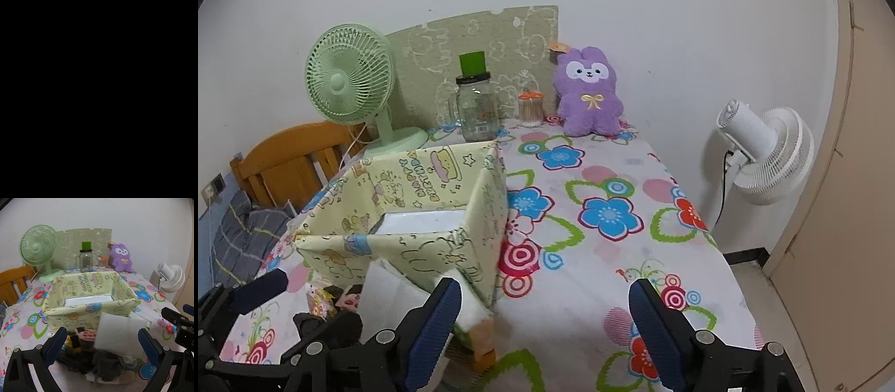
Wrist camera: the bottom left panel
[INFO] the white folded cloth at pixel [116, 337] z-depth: 135 millimeters.
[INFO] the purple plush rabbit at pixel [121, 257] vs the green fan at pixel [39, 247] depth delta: 210 millimeters.
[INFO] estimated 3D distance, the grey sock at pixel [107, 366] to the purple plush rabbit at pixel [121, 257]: 554 millimeters.
